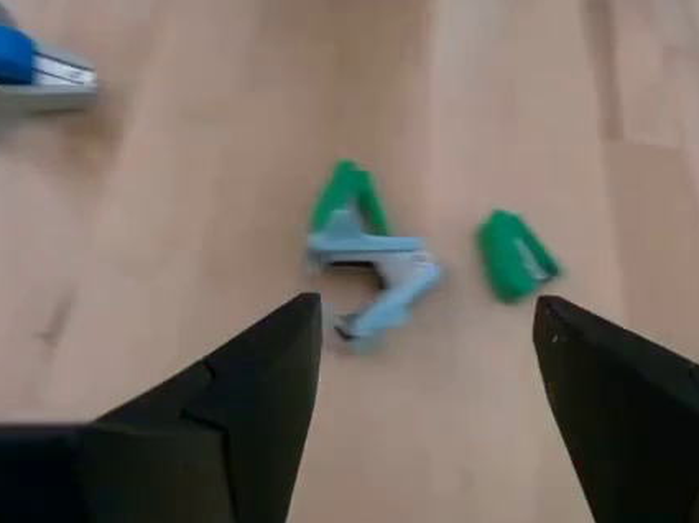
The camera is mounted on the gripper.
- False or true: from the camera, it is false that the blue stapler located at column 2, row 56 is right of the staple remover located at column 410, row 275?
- True
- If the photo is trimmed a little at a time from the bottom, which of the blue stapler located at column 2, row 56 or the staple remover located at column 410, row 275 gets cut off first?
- The staple remover
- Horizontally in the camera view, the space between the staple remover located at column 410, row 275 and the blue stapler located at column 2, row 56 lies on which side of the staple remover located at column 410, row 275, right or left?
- Left
